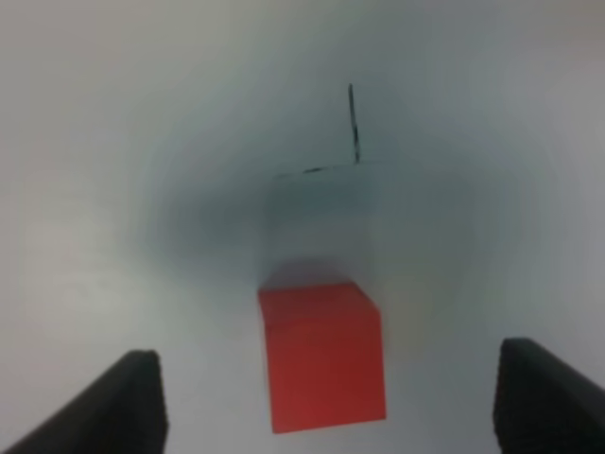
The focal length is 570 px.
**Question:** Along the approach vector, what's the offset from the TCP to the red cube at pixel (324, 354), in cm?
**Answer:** 6.5

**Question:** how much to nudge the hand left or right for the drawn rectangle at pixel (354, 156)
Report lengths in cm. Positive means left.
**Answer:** -1.7

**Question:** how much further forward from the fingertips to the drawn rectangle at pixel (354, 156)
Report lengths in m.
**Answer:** 0.121

